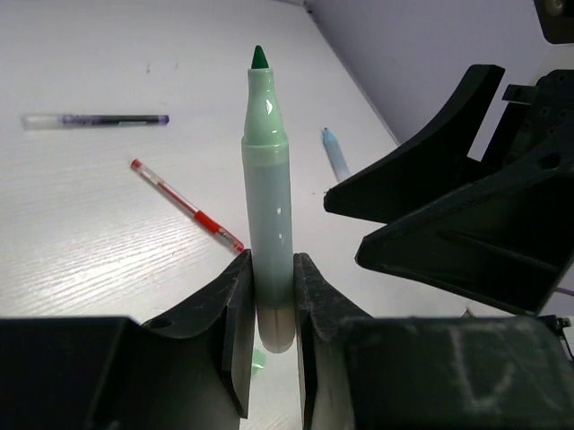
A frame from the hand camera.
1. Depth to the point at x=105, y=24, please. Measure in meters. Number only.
0.430
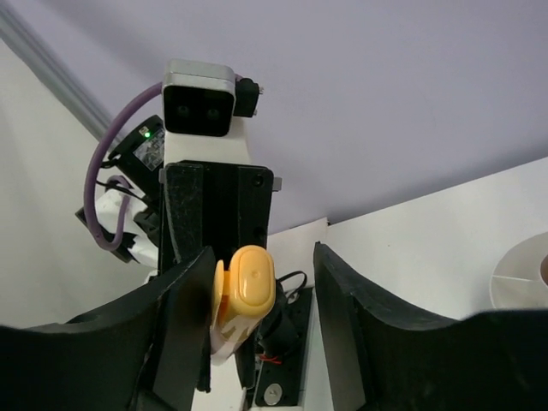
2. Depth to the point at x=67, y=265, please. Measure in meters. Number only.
1.051
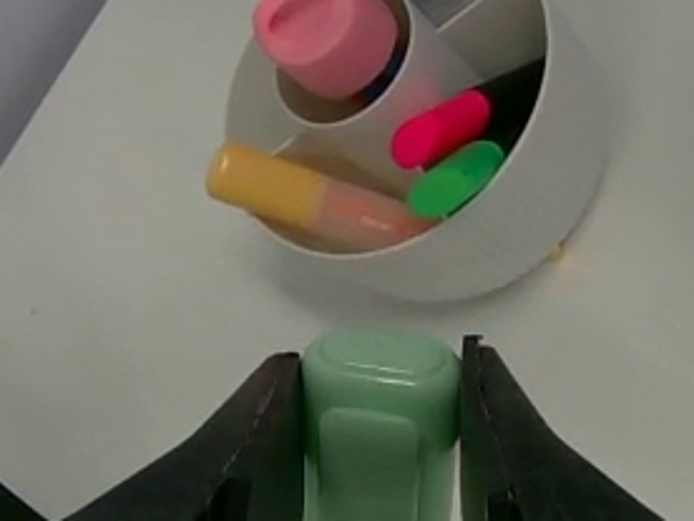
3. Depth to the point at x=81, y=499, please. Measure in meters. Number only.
0.530
